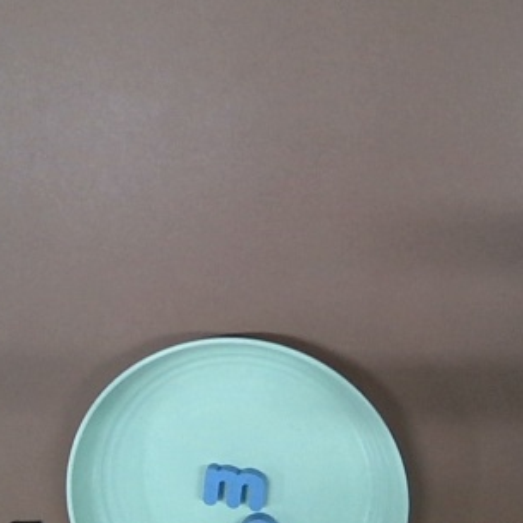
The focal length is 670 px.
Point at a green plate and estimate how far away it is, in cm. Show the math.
Location: (235, 403)
Endpoints: (67, 496), (407, 496)
Apparent span = 407 - 67 = 340 px
Physical span ~ 19.9 cm
Distance from the camera = focal length * physical span / apparent span = 670 * 19.9 / 340 = 39.2 cm
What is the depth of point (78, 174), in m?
0.380
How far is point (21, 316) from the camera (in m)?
0.399
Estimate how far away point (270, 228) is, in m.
0.379
